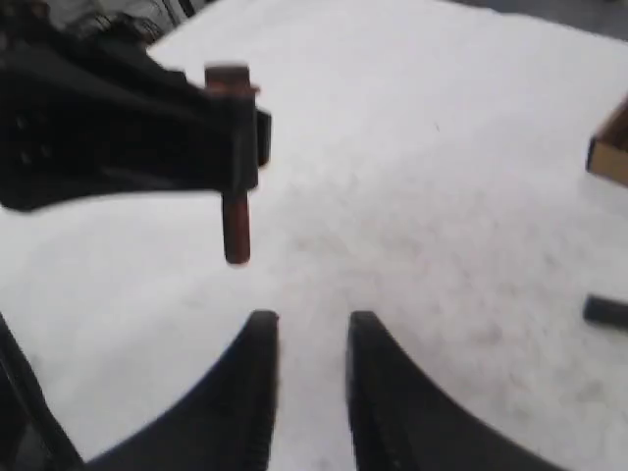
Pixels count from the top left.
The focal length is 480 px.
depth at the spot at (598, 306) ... 0.31 m
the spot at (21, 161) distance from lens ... 0.14 m
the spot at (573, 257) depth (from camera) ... 0.34 m
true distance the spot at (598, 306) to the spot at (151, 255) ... 0.36 m
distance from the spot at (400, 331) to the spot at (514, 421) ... 0.09 m
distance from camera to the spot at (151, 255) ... 0.45 m
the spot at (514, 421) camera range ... 0.29 m
